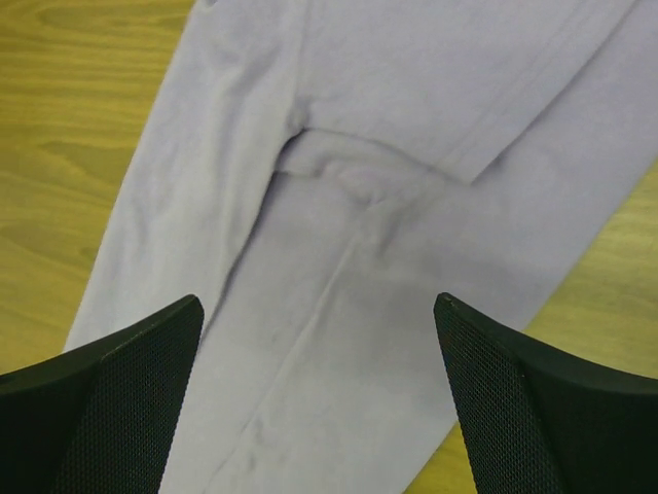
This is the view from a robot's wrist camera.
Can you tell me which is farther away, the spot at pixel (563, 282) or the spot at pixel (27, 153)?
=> The spot at pixel (27, 153)
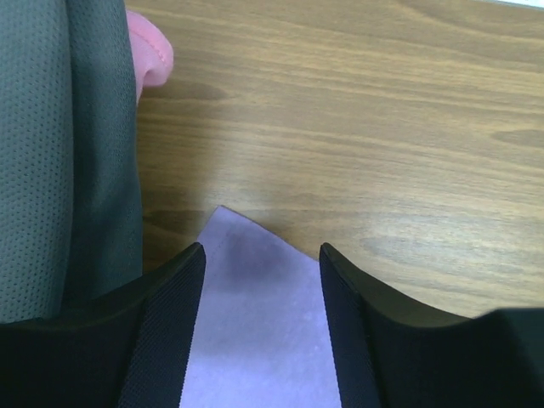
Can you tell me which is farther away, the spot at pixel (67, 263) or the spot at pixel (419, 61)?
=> The spot at pixel (419, 61)
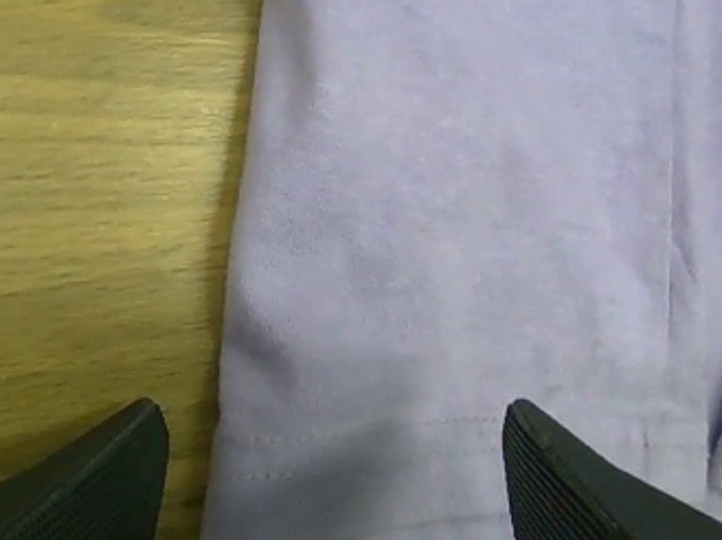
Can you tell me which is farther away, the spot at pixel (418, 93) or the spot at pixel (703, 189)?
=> The spot at pixel (703, 189)
